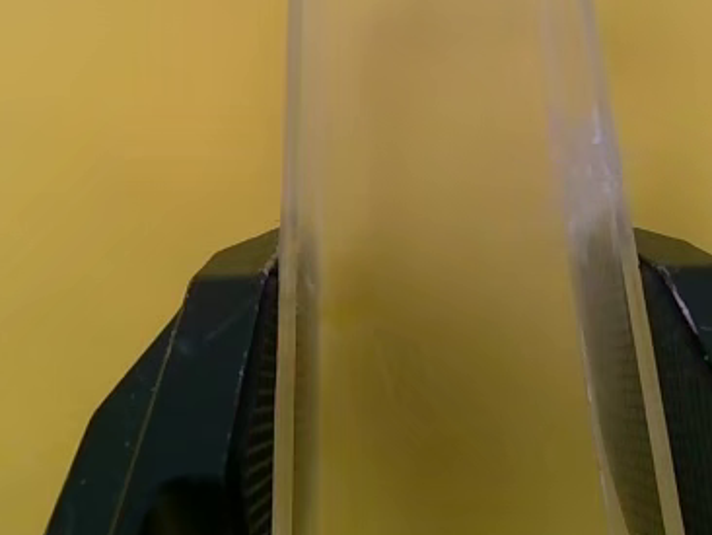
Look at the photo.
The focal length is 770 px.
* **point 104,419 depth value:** 6.7 centimeters.
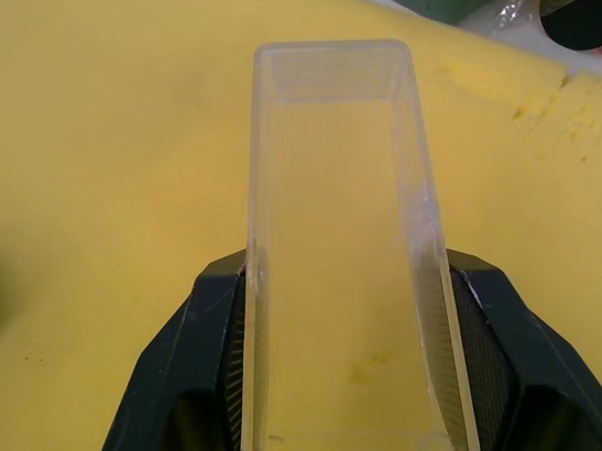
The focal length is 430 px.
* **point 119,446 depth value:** 5.5 centimeters.
